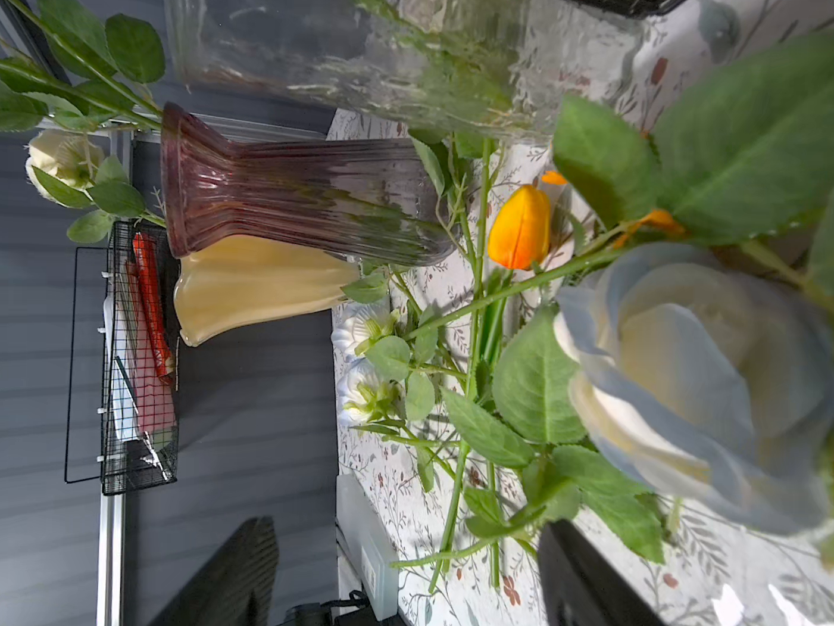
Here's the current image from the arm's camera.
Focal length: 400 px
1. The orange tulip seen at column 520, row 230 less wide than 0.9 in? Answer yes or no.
no
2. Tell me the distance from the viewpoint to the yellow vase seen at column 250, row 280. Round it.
Roughly 17 in from the viewpoint.
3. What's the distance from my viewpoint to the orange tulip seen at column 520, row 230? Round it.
Close to 9 in.
